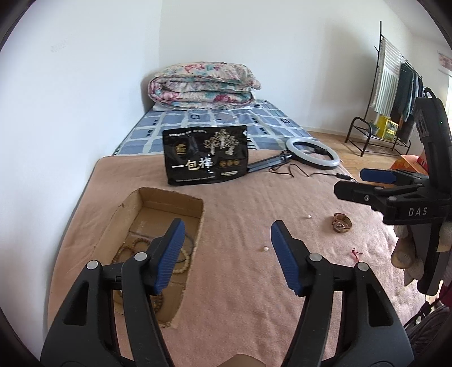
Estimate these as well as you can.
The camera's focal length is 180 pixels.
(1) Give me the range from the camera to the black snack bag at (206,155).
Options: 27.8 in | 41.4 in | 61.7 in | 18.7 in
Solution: 18.7 in
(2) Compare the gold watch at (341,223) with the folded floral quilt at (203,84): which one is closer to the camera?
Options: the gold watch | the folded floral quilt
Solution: the gold watch
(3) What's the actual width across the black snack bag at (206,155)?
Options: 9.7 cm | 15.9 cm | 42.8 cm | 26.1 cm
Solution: 15.9 cm
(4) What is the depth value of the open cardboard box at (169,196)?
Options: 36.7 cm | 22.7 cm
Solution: 36.7 cm
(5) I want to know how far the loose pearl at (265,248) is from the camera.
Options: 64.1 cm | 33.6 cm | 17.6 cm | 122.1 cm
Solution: 33.6 cm
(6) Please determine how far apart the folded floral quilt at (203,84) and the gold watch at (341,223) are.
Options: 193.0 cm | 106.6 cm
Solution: 106.6 cm
